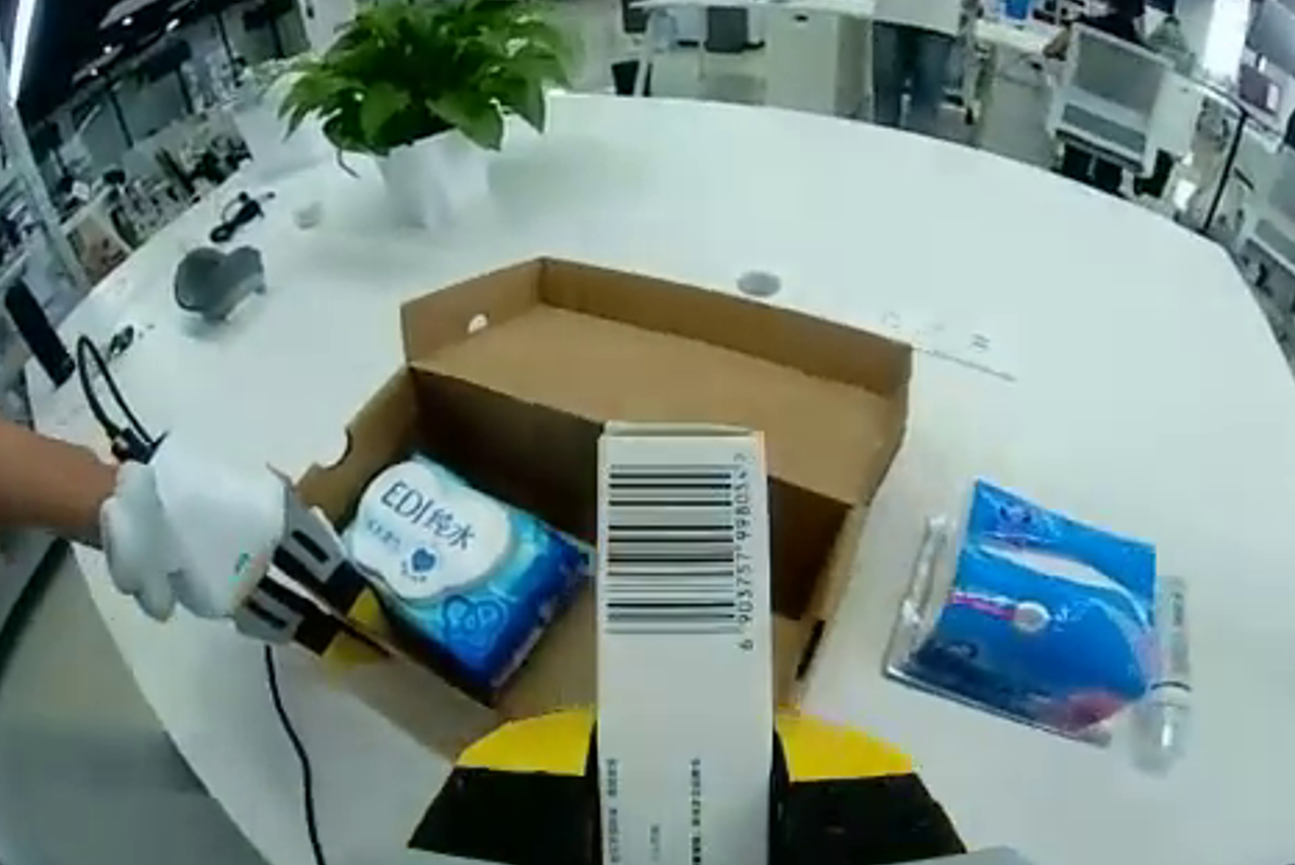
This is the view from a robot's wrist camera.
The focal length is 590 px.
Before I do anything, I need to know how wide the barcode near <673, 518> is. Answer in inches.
~0.9 inches.
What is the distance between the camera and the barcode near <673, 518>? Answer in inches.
~3.9 inches.
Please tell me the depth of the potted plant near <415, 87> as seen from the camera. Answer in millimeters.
~524 millimeters.
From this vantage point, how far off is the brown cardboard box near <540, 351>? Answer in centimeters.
~37.6 centimeters.
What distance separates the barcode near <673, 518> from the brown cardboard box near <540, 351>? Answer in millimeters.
~300 millimeters.
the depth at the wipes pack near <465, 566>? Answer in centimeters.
~28.3 centimeters.
